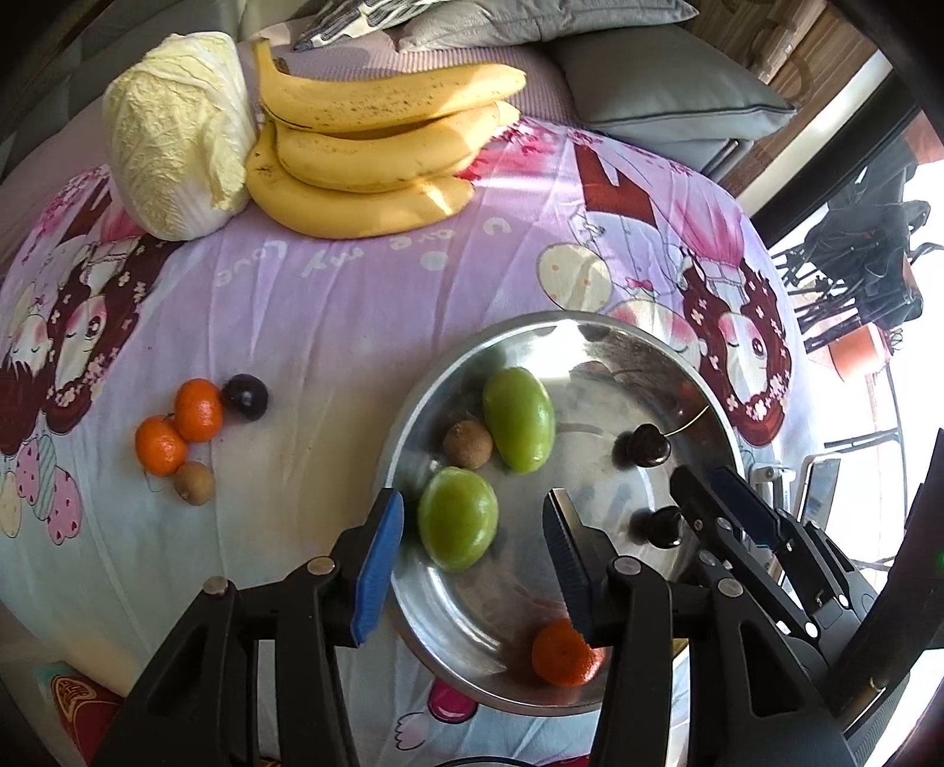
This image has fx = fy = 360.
Question: Counting items across the picture from one side, which side, left or right, should you count from for the green mango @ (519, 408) to be counted before the small brown fruit @ (194, 483)?
Answer: Right

Question: A vertical line sweeps across the photo from left to right. Which does it reach last, the green mango or the small brown fruit @ (194, 483)?
Answer: The green mango

